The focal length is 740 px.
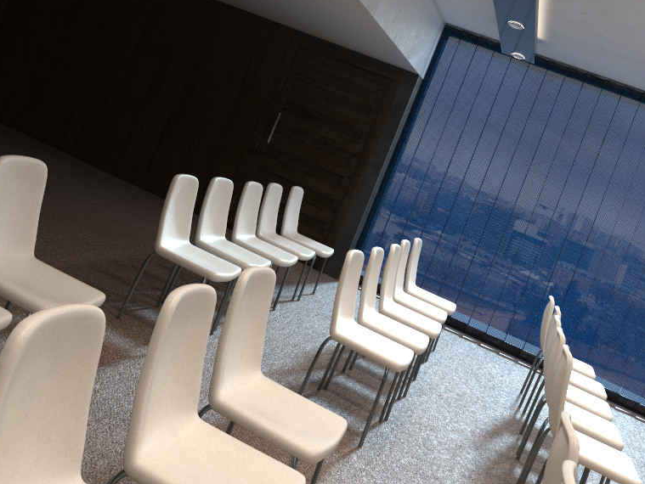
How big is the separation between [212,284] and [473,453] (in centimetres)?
243

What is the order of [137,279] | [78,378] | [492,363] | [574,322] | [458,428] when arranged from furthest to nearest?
[574,322] > [492,363] > [458,428] > [137,279] > [78,378]

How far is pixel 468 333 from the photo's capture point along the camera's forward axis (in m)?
8.45

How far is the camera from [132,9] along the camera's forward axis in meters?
9.04

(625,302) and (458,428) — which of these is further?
(625,302)

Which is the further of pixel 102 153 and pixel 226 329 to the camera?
pixel 102 153

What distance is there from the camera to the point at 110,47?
360 inches

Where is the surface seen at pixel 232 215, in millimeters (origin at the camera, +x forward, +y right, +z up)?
(8807, -1049, 319)

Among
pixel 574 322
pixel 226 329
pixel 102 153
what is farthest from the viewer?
pixel 102 153

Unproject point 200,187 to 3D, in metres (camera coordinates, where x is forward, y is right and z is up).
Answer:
(8.86, -1.43, 0.65)

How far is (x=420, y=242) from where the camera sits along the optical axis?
690 cm

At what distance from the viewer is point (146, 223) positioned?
289 inches

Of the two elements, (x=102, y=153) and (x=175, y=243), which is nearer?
(x=175, y=243)

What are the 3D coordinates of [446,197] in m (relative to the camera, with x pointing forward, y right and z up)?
(8.34, 1.38, 0.50)

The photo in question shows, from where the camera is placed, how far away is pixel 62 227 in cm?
599

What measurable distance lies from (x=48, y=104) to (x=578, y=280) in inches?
263

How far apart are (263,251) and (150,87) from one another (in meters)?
4.19

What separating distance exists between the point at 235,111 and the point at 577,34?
4.04 m

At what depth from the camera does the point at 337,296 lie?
4.30 m

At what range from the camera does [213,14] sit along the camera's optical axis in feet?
28.7

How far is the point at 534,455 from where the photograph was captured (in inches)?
175

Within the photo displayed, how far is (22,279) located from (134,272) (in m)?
2.46

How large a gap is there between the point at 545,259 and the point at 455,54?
2.45 metres
